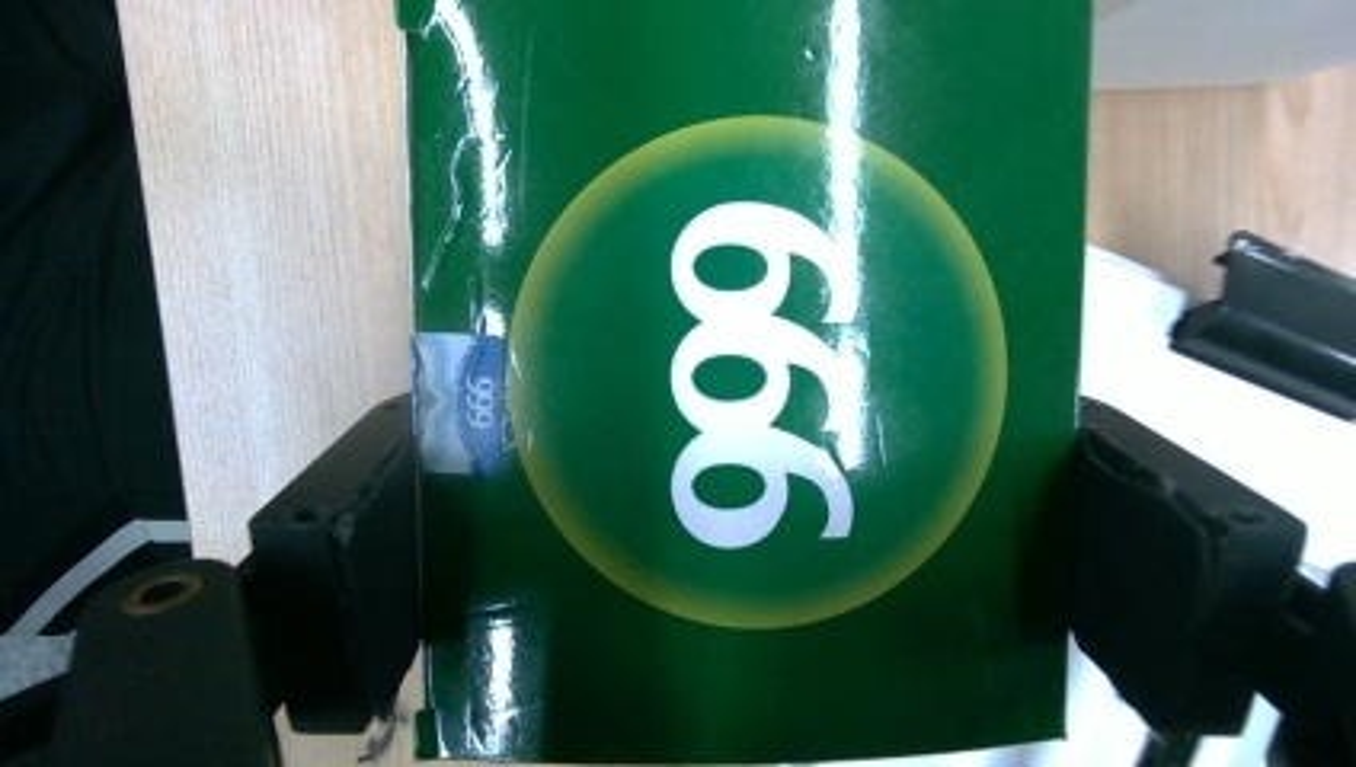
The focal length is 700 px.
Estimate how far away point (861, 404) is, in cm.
6.5
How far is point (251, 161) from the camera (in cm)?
19.0
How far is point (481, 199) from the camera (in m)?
0.061
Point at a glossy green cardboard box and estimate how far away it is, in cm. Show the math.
Pixel: (749, 186)
Edge pixels: (417, 380), (1072, 380)
Size in pixels = 1072 - 417 = 655 px
True size: about 6.3 cm
Depth = focal length * true size / size in pixels = 700 * 6.3 / 655 = 6.7 cm
